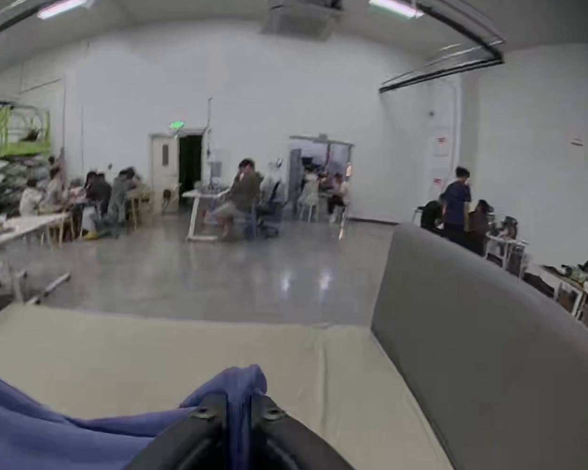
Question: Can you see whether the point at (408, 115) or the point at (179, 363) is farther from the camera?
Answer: the point at (408, 115)

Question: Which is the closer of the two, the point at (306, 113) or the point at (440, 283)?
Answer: the point at (440, 283)

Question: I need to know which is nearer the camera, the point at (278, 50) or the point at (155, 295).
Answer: the point at (155, 295)

